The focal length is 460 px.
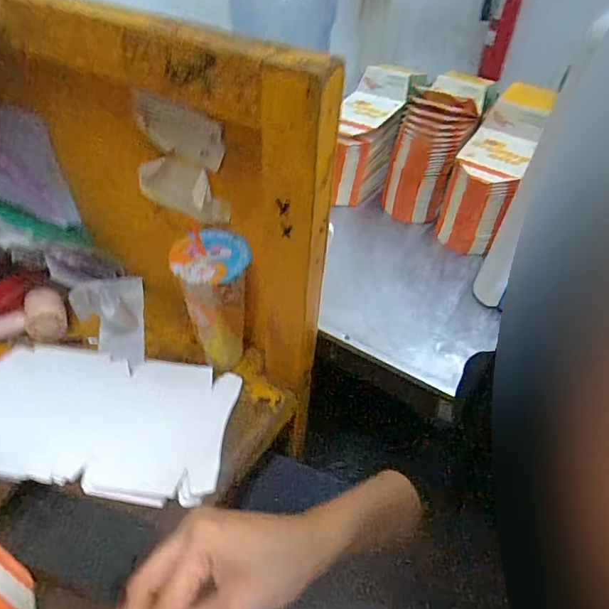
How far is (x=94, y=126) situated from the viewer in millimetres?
532

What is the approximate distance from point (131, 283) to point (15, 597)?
41.8cm

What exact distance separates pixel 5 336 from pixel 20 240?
150 millimetres

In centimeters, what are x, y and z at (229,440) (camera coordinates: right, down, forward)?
(-8.9, 16.0, 53.3)

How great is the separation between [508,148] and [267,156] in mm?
528

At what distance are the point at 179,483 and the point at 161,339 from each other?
0.717 feet

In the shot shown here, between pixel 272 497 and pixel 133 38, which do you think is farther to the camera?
pixel 272 497

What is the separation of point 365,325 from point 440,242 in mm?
267

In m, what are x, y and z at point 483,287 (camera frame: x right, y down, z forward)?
(0.276, -0.025, 0.741)

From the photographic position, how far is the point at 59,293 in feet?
2.009

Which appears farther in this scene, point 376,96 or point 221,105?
point 376,96

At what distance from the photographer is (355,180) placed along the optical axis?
0.931 metres

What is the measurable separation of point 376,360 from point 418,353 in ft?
0.211

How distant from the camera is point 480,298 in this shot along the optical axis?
74.6 centimetres

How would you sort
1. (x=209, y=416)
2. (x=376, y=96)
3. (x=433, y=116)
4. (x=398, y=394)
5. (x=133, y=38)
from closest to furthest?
(x=133, y=38), (x=209, y=416), (x=398, y=394), (x=433, y=116), (x=376, y=96)

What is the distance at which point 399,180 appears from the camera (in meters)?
0.875

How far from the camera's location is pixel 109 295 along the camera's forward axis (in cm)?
64.9

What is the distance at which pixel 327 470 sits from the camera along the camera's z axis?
617 mm

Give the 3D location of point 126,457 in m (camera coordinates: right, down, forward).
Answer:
(-0.204, 0.176, 0.510)

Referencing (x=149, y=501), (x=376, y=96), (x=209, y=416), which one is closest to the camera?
(x=149, y=501)

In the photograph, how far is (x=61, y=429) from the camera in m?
0.526

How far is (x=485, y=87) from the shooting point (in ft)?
2.873

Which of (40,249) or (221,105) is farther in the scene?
(40,249)
